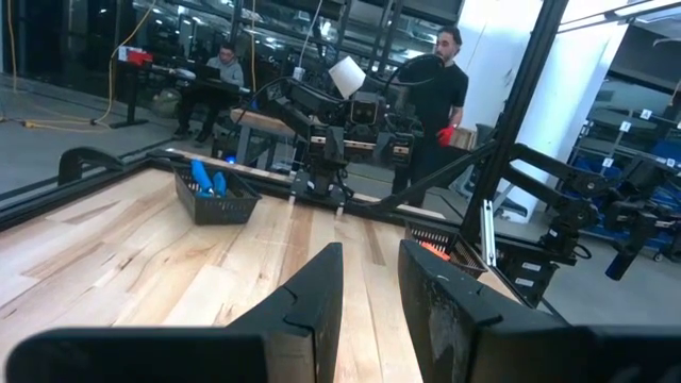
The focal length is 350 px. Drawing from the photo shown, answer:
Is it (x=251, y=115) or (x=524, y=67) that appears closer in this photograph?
(x=524, y=67)

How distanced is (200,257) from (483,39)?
4559mm

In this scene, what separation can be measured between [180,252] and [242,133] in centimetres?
161.3

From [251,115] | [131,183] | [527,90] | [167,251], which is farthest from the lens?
[251,115]

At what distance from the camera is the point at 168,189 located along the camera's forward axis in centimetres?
64.5

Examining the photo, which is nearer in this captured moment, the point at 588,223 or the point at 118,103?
the point at 588,223

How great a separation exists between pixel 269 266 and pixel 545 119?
4.424 m

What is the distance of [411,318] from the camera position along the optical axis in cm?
9.2

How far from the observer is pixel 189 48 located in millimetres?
3811

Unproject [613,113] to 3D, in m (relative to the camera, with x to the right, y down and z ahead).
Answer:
(3.348, -1.013, 4.216)

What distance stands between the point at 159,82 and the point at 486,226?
14.235 feet

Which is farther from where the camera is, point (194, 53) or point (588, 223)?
point (194, 53)

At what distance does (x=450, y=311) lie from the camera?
6.8 cm

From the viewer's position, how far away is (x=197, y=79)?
11.969 feet

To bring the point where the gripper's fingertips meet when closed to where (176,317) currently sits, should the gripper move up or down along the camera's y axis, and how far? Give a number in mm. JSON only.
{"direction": "down", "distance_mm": 104}

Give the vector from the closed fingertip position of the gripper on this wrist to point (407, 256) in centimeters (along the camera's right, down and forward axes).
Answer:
(0.8, -0.2, -1.4)

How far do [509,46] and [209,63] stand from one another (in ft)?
11.468

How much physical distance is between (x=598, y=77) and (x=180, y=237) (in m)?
4.720

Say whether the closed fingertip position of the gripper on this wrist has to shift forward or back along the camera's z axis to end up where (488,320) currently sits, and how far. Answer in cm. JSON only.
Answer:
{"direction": "back", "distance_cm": 5.0}

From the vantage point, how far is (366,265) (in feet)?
1.859

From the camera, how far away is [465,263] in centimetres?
64.7

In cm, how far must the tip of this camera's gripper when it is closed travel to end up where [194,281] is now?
36.0

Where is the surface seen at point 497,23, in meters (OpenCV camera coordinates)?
(1.845, -2.044, 4.077)

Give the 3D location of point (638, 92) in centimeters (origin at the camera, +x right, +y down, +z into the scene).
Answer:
(359.4, -125.2, 413.5)

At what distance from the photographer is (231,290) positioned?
0.409 m

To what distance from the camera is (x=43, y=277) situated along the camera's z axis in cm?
34.7

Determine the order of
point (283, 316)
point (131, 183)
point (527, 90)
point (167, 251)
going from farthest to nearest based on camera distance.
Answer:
1. point (527, 90)
2. point (131, 183)
3. point (167, 251)
4. point (283, 316)
